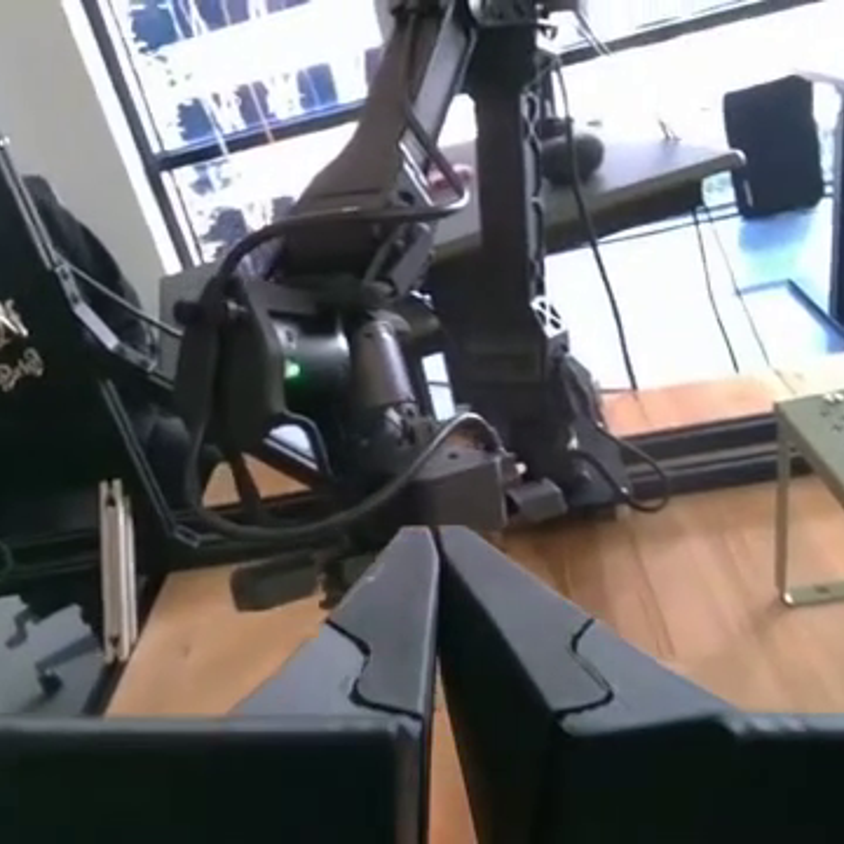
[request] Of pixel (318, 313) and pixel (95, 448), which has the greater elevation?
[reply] Pixel (318, 313)
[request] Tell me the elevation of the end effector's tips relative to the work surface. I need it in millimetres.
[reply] 336 millimeters
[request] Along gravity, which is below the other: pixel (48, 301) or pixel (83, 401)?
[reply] Pixel (83, 401)
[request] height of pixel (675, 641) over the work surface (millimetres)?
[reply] 0 millimeters
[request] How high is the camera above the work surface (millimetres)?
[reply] 405 millimeters
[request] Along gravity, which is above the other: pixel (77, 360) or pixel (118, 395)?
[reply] Pixel (77, 360)
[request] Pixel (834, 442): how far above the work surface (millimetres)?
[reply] 151 millimeters
